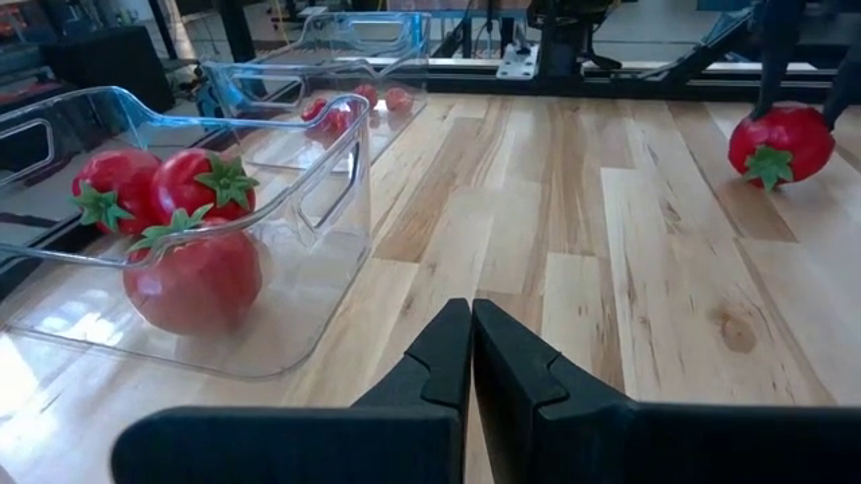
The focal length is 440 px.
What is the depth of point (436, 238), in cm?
33.5
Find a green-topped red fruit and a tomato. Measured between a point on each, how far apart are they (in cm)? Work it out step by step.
Green-topped red fruit: at (782, 145), depth ≈ 34.0 cm
Tomato: at (112, 182), depth ≈ 31.5 cm
Difference in the image plane ≈ 51.1 cm
Depth difference = 34.0 − 31.5 = 2.5 cm
Straight-line distance = √(difference in the image plane² + depth difference²) = √(51.1² + 2.5²) = 51.2 cm
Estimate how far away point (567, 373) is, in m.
0.067
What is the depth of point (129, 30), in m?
2.968
